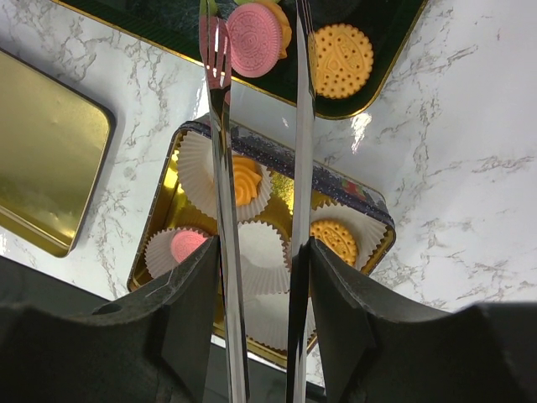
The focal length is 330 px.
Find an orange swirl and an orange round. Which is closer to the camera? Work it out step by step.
Orange swirl: pixel (245, 180), depth ≈ 25.9 cm
Orange round: pixel (341, 60), depth ≈ 21.9 cm
Depths: 21.9 < 25.9
Closer: orange round
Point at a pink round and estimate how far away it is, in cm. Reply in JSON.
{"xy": [186, 244], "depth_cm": 30.8}
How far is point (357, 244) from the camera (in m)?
0.271
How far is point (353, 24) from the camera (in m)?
0.218
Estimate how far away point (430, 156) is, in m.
0.250
